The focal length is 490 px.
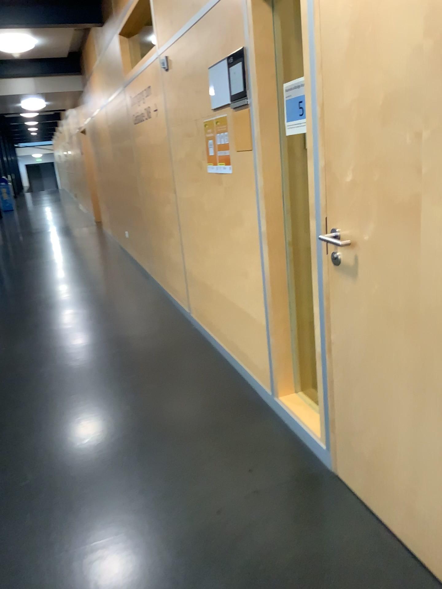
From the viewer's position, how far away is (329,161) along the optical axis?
5.59 feet

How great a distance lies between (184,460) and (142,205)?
320 centimetres

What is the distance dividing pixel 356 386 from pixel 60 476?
1.40 meters

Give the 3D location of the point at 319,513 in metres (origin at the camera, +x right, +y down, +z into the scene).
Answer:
(0.38, 0.86, 1.87)

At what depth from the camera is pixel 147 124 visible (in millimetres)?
4387

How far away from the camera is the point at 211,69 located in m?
2.55

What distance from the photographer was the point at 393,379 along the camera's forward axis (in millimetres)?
1564

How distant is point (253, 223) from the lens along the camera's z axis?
2438 millimetres

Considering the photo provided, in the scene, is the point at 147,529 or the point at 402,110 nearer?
the point at 402,110

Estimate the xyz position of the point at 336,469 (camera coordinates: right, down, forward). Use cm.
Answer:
(49, 76, 206)

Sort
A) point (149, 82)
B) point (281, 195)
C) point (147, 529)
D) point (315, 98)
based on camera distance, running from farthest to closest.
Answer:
1. point (149, 82)
2. point (281, 195)
3. point (147, 529)
4. point (315, 98)

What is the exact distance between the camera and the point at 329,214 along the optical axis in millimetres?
1772

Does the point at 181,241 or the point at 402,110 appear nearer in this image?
the point at 402,110

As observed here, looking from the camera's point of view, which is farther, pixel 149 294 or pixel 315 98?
pixel 149 294

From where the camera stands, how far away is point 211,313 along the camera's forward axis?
135 inches

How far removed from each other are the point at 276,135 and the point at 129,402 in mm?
1698

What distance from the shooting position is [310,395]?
7.95 ft

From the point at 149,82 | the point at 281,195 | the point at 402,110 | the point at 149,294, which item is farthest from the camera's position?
the point at 149,294

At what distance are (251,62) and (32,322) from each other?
320 centimetres

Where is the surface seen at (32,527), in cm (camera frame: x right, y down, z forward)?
(-75, 95, 194)

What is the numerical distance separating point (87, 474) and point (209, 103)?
6.45 ft

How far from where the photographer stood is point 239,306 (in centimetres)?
286

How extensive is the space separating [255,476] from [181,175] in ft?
7.20
